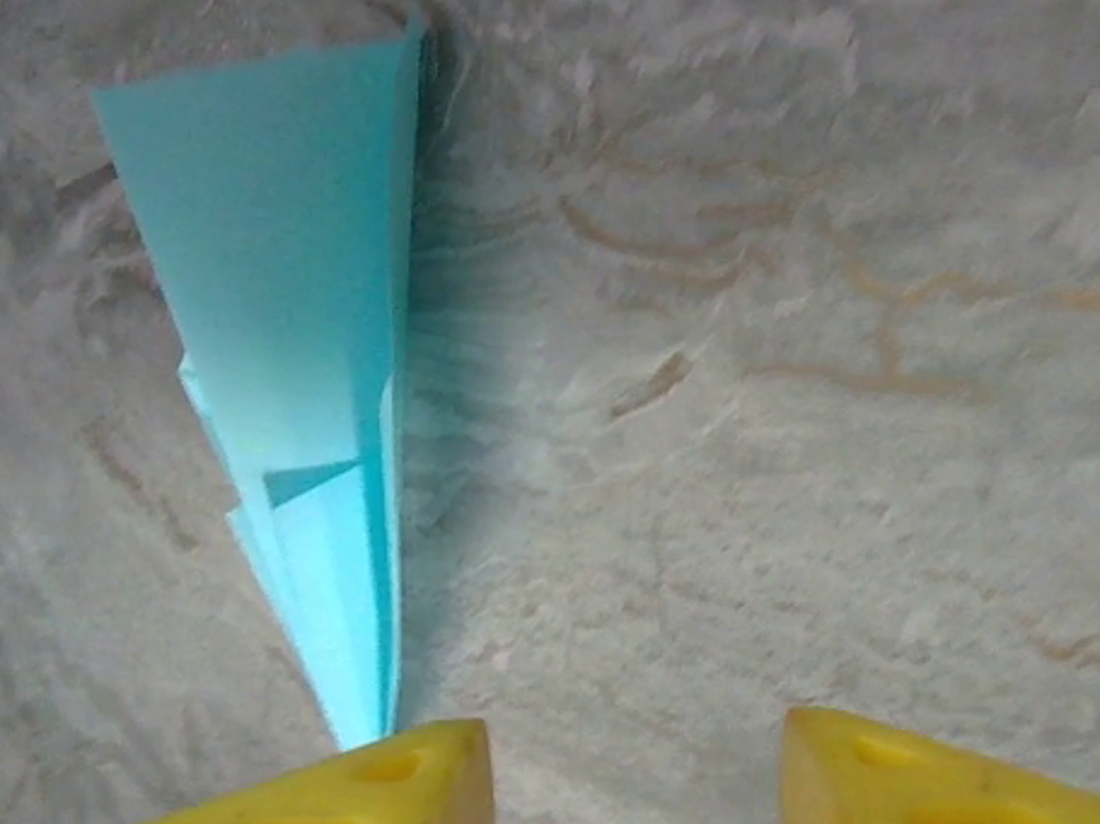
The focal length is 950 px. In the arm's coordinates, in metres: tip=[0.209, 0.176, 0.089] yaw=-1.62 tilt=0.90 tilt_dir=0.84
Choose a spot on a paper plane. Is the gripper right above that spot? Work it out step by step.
Paper plane: pixel (298, 354)
Spot straight below the gripper: (973, 649)
Offset right in the image ≈ -0.149 m
Offset up in the image ≈ 0.059 m
Image right, in the arm's axes = (cos(yaw), sin(yaw)) = (cos(-1.62), sin(-1.62)) = (-0.049, -0.999)
Image up, in the arm's axes = (-sin(yaw), cos(yaw)) = (0.999, -0.049)
Move = offset right * image right + offset up * image up = -0.149 * (-0.049, -0.999) + 0.059 * (0.999, -0.049) = (0.066, 0.146) m
Goal = tip + move = (0.209, 0.176) + (0.066, 0.146) = (0.275, 0.322) m
Length of the move = sqrt(0.066^2 + 0.146^2) = 0.160 m
Lined up (within 0.02 m)? 0.160 >= 0.02, so no
